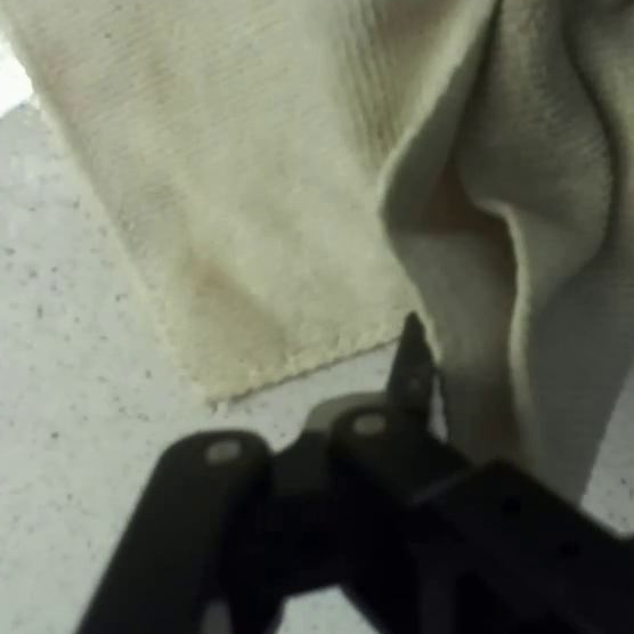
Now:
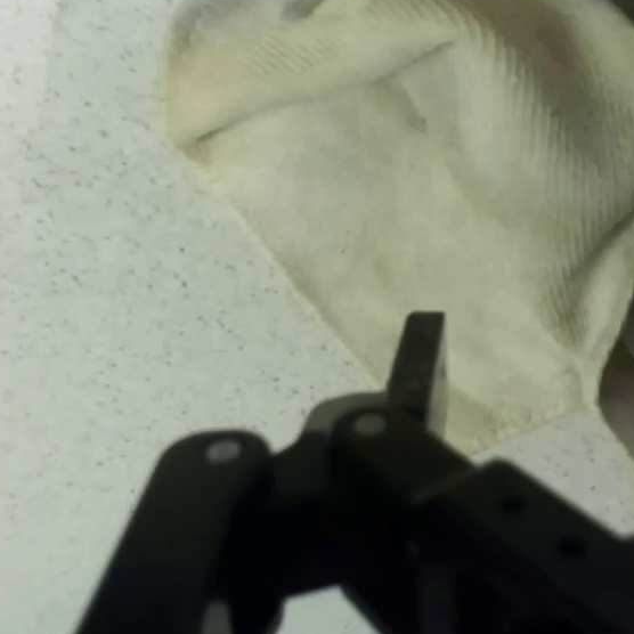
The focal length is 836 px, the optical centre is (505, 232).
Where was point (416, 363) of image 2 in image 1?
on the gripper
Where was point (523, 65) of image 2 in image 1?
out of view
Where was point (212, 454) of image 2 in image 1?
on the gripper
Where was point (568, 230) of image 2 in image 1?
out of view
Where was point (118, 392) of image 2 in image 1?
out of view
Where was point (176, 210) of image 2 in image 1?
out of view
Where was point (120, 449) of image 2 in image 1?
out of view
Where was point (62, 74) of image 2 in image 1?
out of view
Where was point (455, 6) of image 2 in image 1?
out of view
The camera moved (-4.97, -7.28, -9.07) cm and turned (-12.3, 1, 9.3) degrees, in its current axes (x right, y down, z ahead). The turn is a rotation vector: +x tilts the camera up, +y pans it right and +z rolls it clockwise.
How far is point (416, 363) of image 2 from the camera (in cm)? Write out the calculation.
In image 1: it moves with the camera, so can't triangulate
Depth ≈ 13.4 cm
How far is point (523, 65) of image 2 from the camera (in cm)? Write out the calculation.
In image 1: out of view, so can't triangulate
Depth ≈ 18.4 cm
